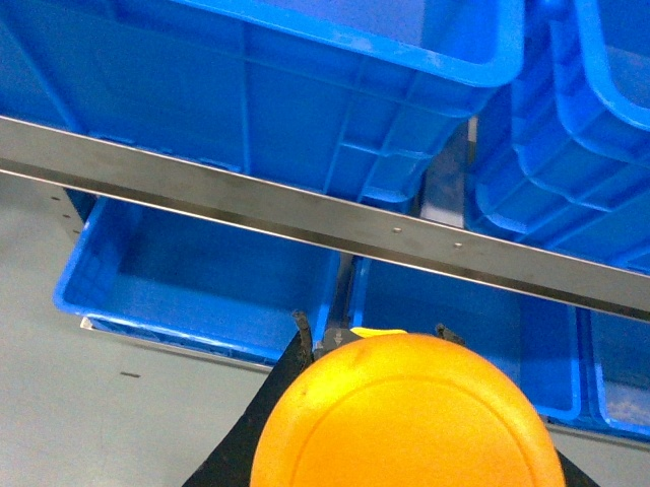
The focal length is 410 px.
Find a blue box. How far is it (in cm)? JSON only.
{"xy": [206, 304], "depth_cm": 79.2}
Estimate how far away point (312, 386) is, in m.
0.06
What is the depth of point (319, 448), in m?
0.06
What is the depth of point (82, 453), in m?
0.84
